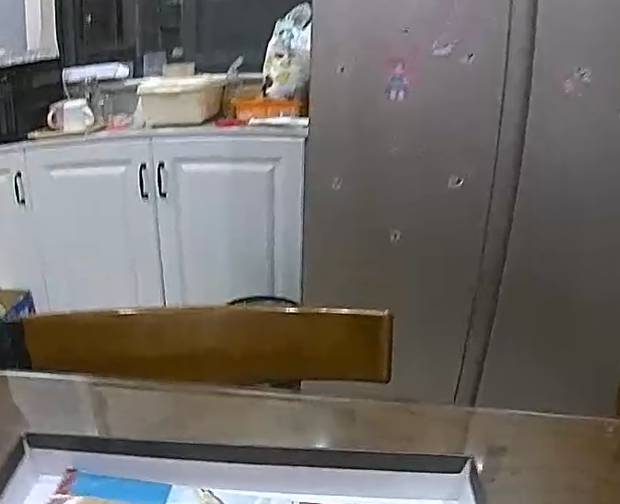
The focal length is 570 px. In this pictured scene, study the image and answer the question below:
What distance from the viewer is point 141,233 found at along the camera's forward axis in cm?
168.7

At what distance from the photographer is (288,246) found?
5.491ft

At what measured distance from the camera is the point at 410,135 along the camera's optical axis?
112.7cm

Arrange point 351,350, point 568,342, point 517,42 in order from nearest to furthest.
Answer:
1. point 351,350
2. point 517,42
3. point 568,342

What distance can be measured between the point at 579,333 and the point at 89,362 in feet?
3.561

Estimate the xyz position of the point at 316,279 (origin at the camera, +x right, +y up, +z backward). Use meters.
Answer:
(0.014, -0.062, -1.269)

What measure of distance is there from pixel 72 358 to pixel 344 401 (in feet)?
0.993

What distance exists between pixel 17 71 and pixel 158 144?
0.558m

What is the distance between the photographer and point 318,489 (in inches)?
13.34

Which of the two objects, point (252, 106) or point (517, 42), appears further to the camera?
point (252, 106)

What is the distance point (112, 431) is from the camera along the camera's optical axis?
40.9 centimetres

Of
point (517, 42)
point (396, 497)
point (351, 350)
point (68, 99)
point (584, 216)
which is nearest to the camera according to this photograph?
point (396, 497)

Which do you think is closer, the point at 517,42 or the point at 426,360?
the point at 517,42

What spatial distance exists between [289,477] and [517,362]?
41.69 inches

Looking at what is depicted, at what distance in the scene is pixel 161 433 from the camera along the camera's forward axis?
16.15 inches

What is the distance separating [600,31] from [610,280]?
554 millimetres

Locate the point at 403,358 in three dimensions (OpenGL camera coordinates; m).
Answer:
(0.219, -0.247, -1.305)

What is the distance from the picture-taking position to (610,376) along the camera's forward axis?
4.089ft

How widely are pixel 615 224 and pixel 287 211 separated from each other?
888mm

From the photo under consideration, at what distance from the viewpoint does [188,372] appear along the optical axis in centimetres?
56.7

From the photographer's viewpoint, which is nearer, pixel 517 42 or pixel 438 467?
pixel 438 467

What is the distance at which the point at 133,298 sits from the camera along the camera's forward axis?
69.76 inches

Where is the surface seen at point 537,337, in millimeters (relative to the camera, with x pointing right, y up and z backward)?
(529, -177, -1235)
